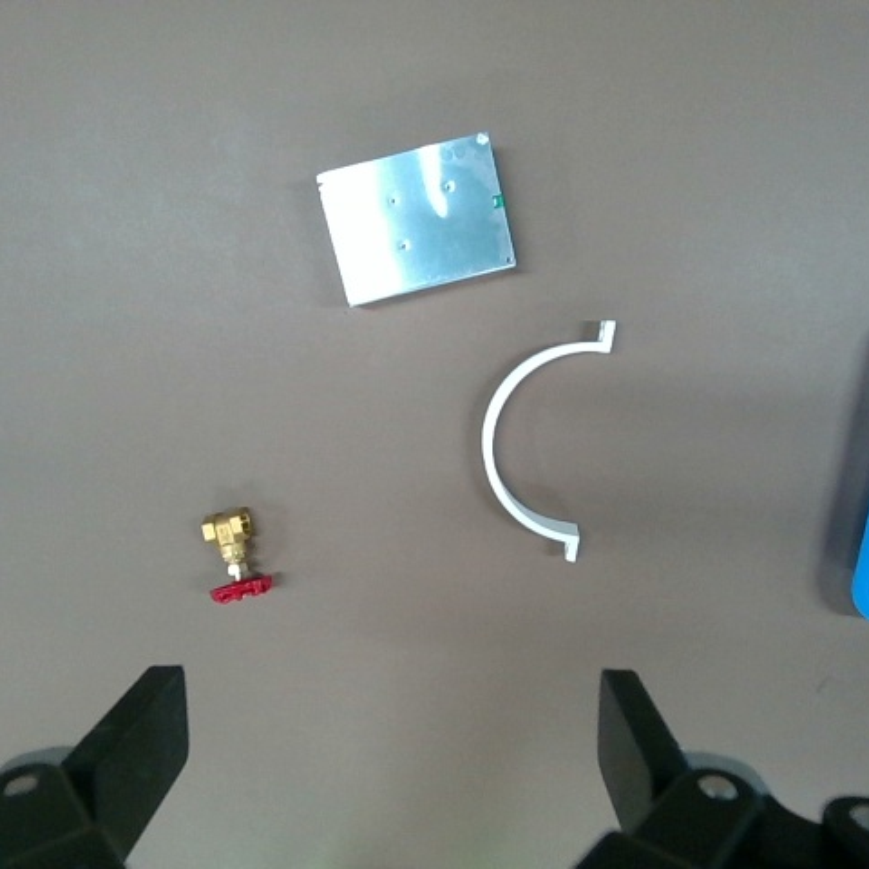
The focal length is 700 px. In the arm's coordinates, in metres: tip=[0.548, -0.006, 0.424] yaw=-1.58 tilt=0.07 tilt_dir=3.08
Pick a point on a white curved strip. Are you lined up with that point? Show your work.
White curved strip: pixel (553, 529)
Going straight down, the gripper lands at: (426, 433)
Offset right in the picture ≈ 0.103 m
Offset up in the picture ≈ -0.079 m
Picture right, in the arm's axes = (cos(yaw), sin(yaw)) = (cos(-1.58), sin(-1.58)) = (-0.009, -1.000)
Picture up, in the arm's axes = (-sin(yaw), cos(yaw)) = (1.000, -0.009)
Move = offset right × picture right + offset up × picture up = 0.103 × (-0.009, -1.000) + (-0.079) × (1.000, -0.009) = (-0.080, -0.102) m
Target = tip + move = (0.548, -0.006) + (-0.080, -0.102) = (0.468, -0.108) m
Length of the move = √((-0.080)² + (-0.102)²) = 0.130 m
Lined up (within 0.02 m)? 0.130 ≥ 0.02, so no
